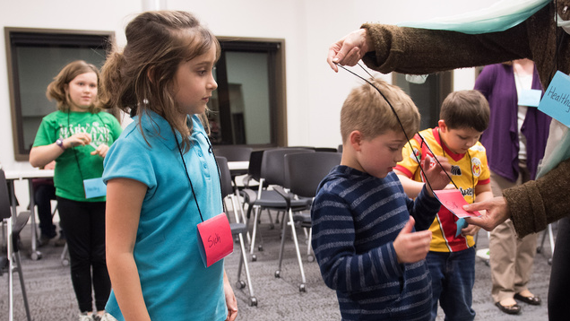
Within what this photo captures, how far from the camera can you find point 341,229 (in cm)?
119

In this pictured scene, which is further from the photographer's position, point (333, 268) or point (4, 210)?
point (4, 210)

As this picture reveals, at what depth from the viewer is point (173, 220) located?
1124 millimetres

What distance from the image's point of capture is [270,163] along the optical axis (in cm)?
446

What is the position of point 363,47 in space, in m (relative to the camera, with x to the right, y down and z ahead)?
(0.20, -0.28, 1.30)

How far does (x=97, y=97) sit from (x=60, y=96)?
0.18 meters

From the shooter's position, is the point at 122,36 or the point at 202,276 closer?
the point at 202,276

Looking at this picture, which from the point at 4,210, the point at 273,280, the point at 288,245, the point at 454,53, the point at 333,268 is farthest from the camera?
the point at 288,245

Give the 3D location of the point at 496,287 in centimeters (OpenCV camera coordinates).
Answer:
(127, 76, 302)

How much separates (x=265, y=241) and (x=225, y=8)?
3342 millimetres

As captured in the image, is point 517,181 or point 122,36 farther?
point 122,36

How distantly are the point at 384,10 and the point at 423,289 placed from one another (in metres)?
6.72

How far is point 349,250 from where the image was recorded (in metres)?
1.18

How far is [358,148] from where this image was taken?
125 centimetres

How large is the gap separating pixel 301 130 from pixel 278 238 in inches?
94.3

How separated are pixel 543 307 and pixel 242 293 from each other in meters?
1.88

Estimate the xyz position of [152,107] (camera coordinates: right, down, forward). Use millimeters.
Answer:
(-282, -114, 1162)

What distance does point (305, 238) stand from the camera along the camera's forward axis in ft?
17.0

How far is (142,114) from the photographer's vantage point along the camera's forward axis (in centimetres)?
114

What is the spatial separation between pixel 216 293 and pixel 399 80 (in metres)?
6.74

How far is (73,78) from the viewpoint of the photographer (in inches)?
108

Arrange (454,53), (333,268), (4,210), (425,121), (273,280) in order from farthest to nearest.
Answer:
(425,121), (273,280), (4,210), (454,53), (333,268)

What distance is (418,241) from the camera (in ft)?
3.29
